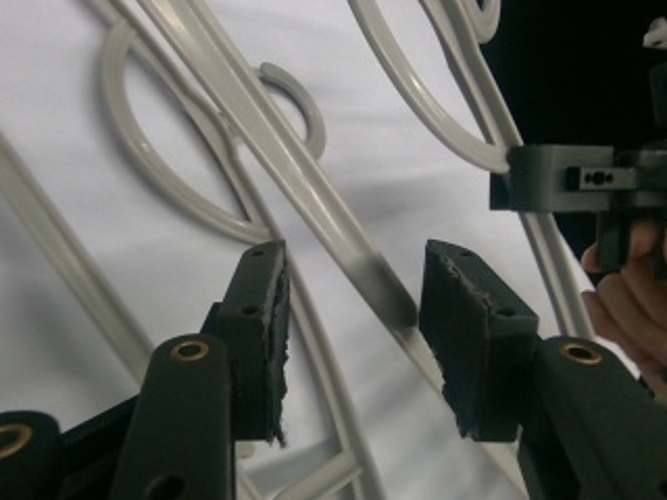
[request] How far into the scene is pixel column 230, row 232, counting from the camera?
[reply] 7.8 inches
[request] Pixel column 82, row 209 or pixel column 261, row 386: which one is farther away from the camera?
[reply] pixel column 82, row 209
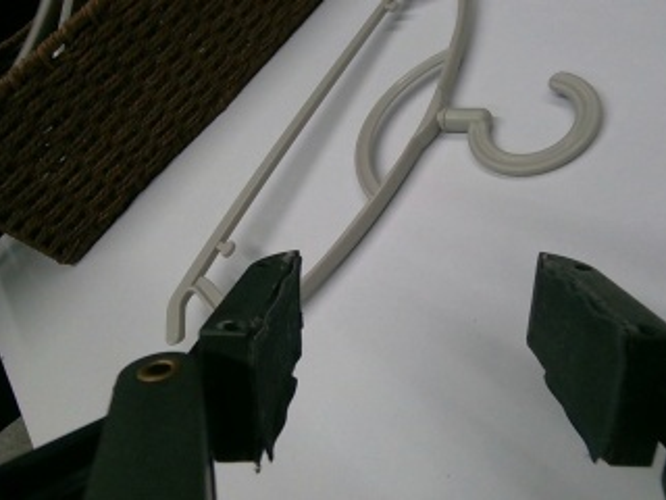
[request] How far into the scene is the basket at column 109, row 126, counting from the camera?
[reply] 15.1 inches
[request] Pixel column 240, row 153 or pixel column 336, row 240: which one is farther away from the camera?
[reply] pixel column 240, row 153
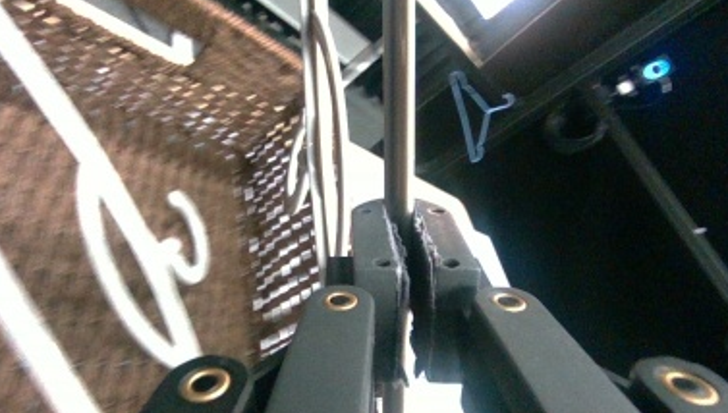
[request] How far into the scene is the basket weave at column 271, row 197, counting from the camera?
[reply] 13.5 inches
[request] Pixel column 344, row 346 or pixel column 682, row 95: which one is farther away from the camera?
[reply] pixel column 682, row 95
